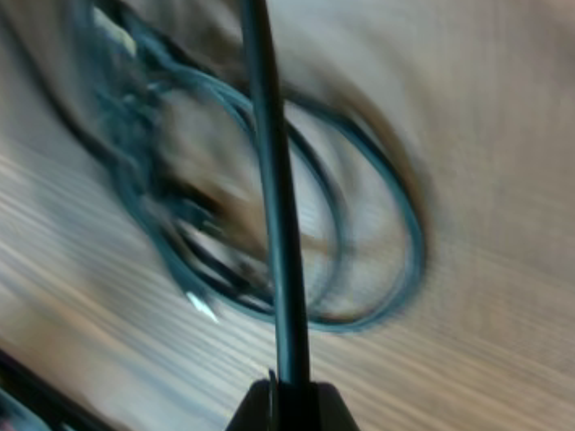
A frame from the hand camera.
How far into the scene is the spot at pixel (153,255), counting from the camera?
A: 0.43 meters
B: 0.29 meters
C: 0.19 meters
B
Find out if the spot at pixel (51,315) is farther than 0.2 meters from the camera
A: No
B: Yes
B
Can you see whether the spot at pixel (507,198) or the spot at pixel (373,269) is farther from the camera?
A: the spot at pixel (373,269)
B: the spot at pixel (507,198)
A
